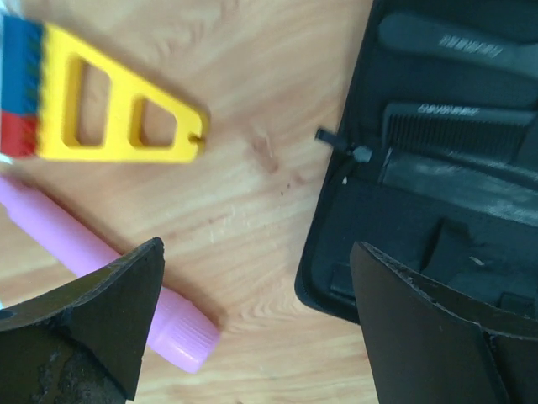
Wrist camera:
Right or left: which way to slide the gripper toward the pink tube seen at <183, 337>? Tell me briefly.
Left, no doubt.
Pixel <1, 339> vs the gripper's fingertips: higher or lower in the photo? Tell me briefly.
In the photo, pixel <1, 339> appears lower than the gripper's fingertips.
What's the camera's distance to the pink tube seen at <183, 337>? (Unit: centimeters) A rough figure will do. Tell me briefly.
Close to 27 centimeters.
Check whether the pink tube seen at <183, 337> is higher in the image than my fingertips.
No.
